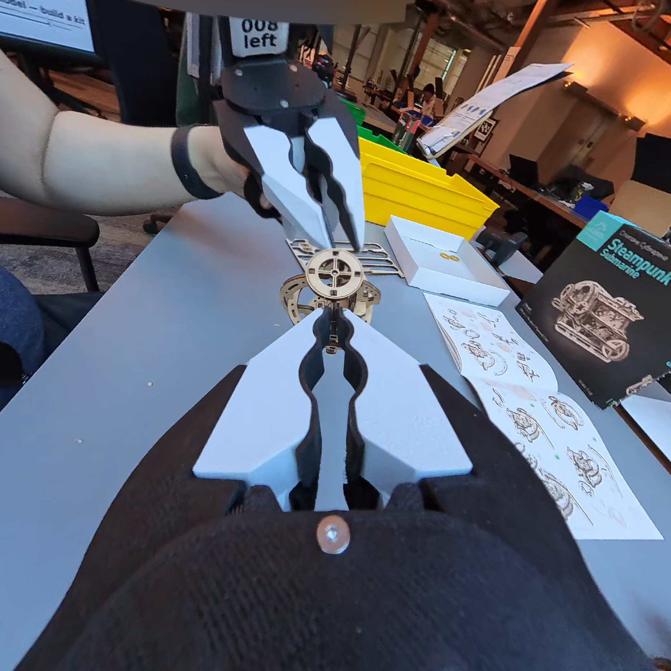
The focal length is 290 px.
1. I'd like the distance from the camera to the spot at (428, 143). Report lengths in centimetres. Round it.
111 centimetres
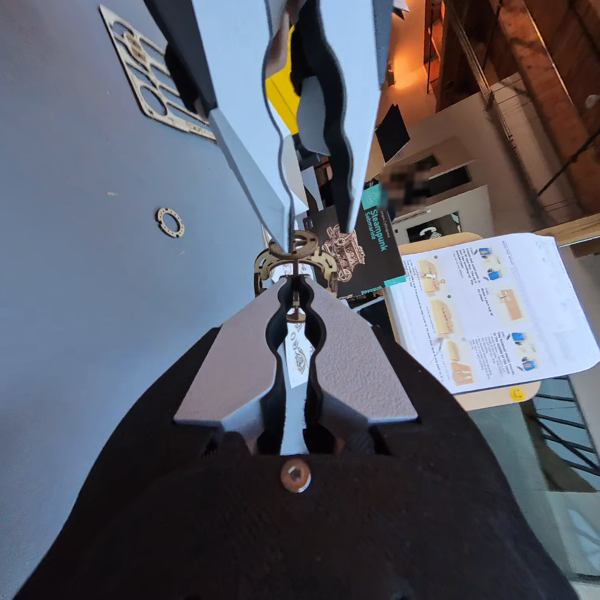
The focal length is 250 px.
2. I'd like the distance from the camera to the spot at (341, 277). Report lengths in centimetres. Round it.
51 centimetres
